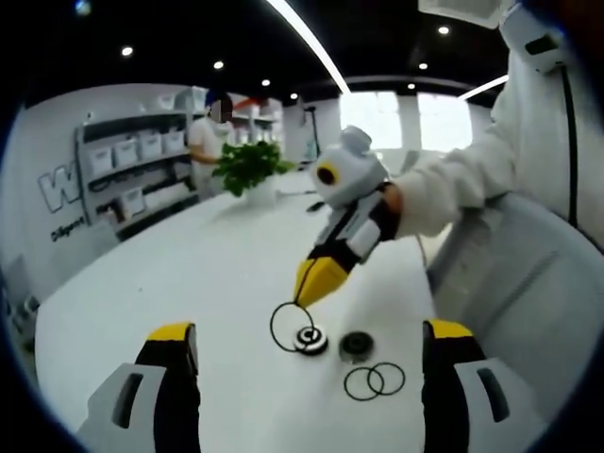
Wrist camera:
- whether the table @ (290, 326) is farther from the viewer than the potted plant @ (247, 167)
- no
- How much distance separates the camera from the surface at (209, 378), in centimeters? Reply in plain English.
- The distance from the camera to the surface at (209, 378) is 17.5 cm.
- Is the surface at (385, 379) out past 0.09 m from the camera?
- yes
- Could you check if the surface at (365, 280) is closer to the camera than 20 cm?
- no
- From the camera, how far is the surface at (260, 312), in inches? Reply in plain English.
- The surface at (260, 312) is at a depth of 11.3 in.
